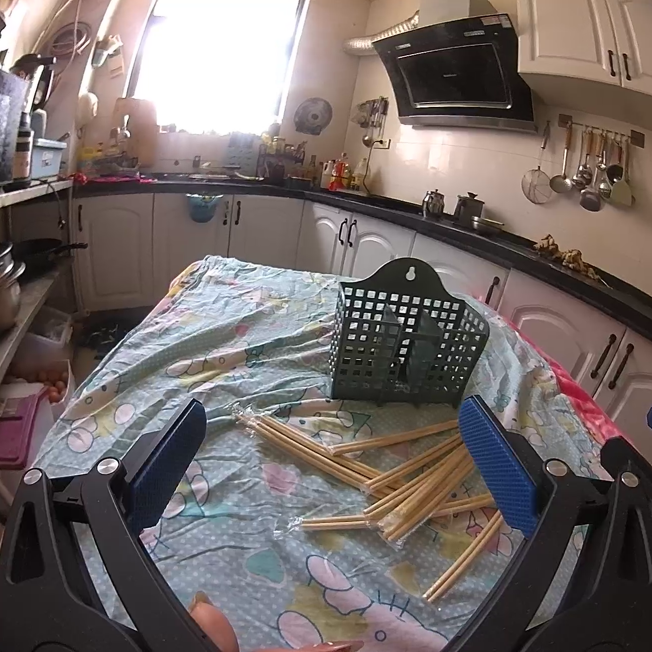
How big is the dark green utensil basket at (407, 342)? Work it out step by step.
Actual size ~ 17.4 cm
Edge pixels: (404, 401), (416, 259)
Apparent size = sqrt((416 - 404)**2 + (401 - 259)**2) = 143 px
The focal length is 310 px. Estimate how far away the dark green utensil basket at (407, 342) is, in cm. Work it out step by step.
Depth = focal length * actual size / apparent size = 310 * 17.4 / 143 = 37.7 cm
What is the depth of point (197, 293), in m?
0.552
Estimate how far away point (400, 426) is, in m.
0.322
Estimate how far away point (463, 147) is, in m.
1.349
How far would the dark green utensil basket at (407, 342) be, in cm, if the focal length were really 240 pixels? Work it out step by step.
Depth = focal length * actual size / apparent size = 240 * 17.4 / 143 = 29.2 cm
